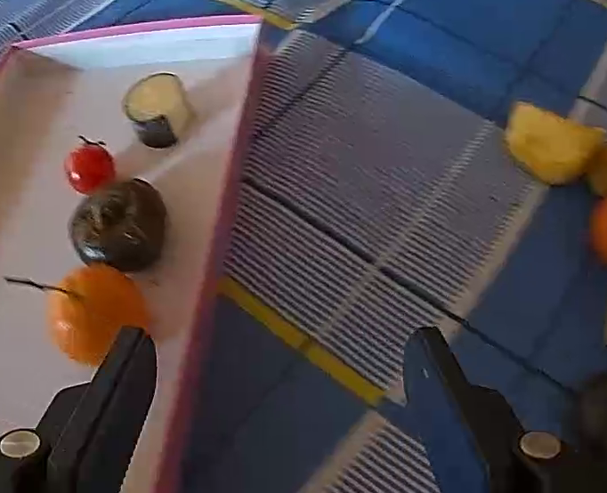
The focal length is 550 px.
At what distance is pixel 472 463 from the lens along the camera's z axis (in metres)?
0.08

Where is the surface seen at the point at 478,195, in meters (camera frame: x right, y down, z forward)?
(0.083, -0.023, 0.251)

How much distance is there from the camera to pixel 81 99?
31.9cm

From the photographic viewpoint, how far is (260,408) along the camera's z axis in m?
0.21

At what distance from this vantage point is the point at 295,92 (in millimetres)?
296

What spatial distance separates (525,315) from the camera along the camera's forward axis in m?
0.22

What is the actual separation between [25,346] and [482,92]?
0.885ft

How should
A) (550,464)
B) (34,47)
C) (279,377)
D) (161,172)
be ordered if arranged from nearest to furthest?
(550,464) → (279,377) → (161,172) → (34,47)

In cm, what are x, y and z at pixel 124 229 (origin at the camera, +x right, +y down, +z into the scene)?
(-7.8, -0.7, 22.9)

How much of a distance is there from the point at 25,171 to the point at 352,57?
0.675 feet

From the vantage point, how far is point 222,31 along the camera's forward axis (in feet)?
0.99

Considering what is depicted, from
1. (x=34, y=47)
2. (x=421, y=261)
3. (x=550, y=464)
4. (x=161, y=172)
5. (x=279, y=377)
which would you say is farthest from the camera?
(x=34, y=47)

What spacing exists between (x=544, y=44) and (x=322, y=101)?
147 millimetres

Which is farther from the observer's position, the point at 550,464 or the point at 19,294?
the point at 19,294

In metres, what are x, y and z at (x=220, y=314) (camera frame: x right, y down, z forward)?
(-0.035, 0.029, 0.231)

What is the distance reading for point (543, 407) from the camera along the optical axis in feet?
0.65

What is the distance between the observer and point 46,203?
276mm

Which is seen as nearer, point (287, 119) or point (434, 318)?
point (434, 318)

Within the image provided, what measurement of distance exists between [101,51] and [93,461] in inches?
12.22

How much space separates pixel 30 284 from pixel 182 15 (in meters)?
0.22

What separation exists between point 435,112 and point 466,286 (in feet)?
0.33

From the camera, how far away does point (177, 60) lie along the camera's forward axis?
0.32 metres

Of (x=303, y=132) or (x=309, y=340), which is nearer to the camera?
(x=309, y=340)
